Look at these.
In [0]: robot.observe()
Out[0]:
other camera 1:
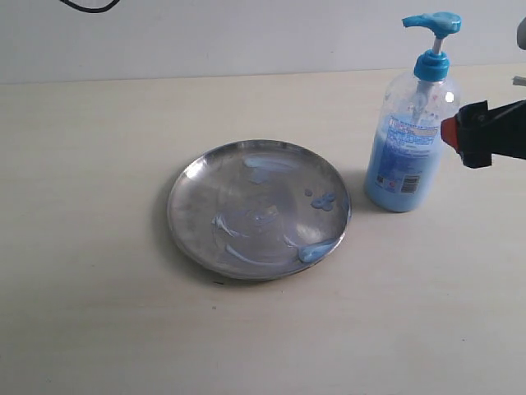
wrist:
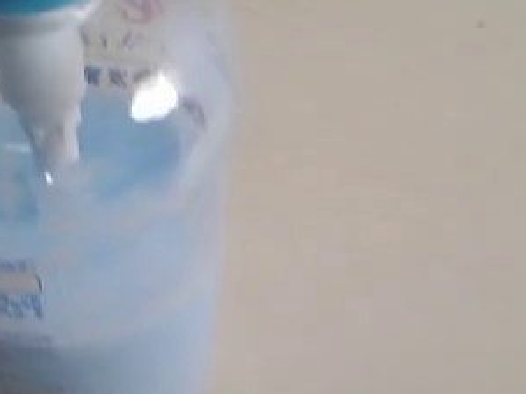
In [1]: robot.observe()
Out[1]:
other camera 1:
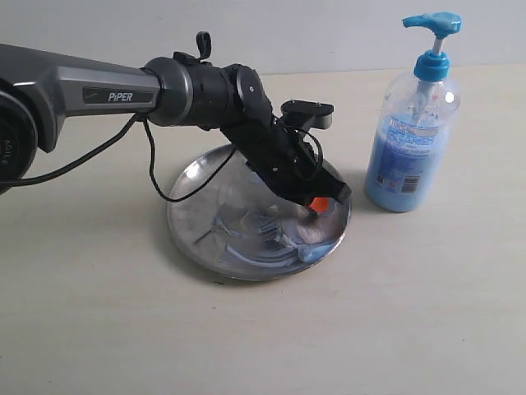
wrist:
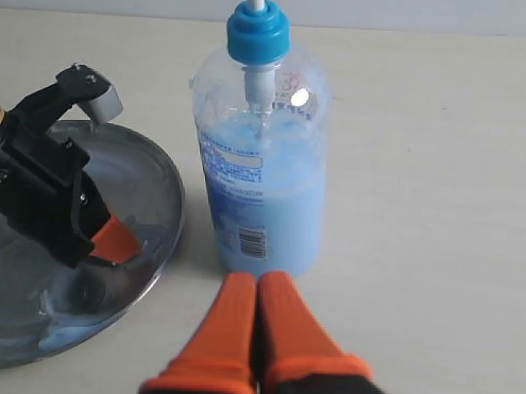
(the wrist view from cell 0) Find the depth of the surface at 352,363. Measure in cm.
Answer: 32.3 centimeters.
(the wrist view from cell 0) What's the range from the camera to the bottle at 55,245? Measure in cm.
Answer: 16.9 centimeters.
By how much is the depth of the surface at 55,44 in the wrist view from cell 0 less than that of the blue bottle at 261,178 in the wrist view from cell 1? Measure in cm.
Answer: 16.5 centimeters.
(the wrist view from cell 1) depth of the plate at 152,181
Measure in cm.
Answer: 48.8 centimeters.
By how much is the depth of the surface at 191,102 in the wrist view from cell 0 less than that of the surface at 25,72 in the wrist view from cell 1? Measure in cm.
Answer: 44.5 centimeters.
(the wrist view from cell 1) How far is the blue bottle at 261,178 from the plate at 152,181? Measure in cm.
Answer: 19.9 centimeters.
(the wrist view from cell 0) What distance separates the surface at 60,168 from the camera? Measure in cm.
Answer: 16.4 centimeters.
